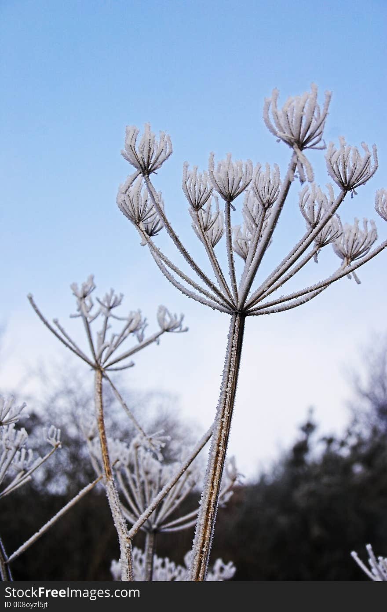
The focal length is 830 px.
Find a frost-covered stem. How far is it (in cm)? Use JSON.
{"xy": [217, 450], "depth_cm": 39.8}
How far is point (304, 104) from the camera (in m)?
0.383
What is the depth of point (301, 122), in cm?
38.3
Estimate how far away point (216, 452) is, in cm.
39.8
